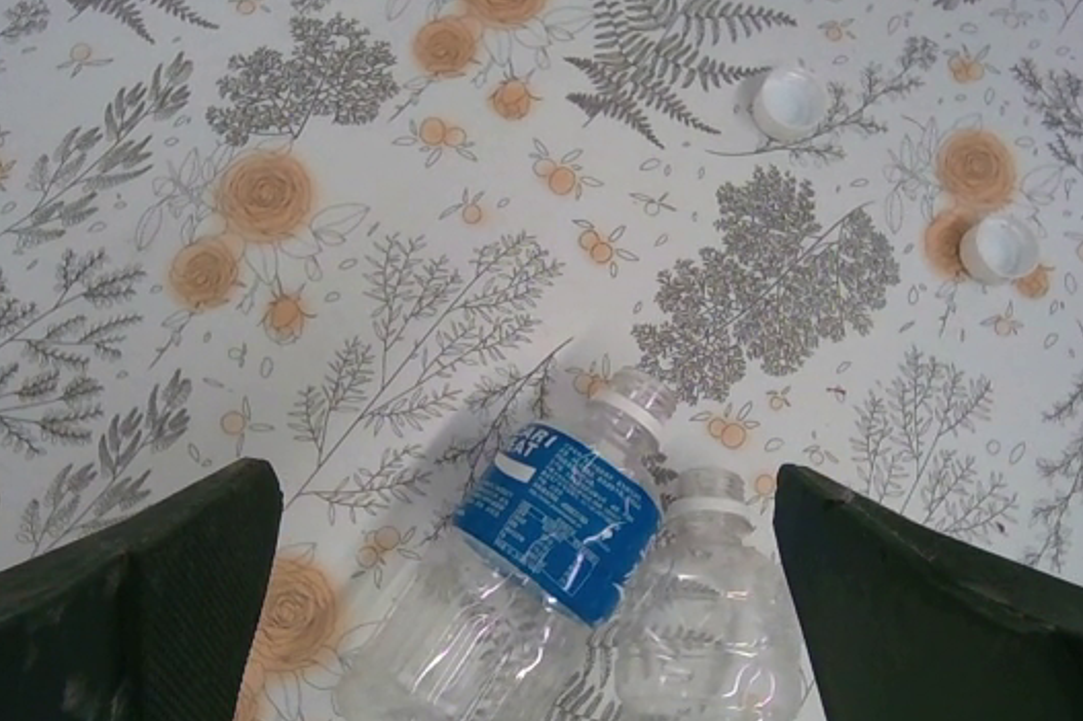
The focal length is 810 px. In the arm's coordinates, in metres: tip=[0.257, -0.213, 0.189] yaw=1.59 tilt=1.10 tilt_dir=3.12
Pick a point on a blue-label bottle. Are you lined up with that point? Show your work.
Blue-label bottle: pixel (555, 541)
Where the gripper would land if it went straight down: (496, 515)
Offset right in the picture ~ 0.020 m
Offset up in the picture ~ -0.008 m
Picture right, in the arm's axes = (cos(yaw), sin(yaw)) = (cos(1.59), sin(1.59)) = (-0.019, 1.000)
Picture up, in the arm's axes = (-sin(yaw), cos(yaw)) = (-1.000, -0.019)
Move = offset right * picture right + offset up * picture up = 0.020 * (-0.019, 1.000) + (-0.008) * (-1.000, -0.019) = (0.008, 0.020) m
New position = tip + move = (0.257, -0.213) + (0.008, 0.020) = (0.265, -0.193) m
Length of the move = sqrt(0.008**2 + 0.020**2) = 0.022 m
Lined up (within 0.02 m)? 0.022 >= 0.02, so no
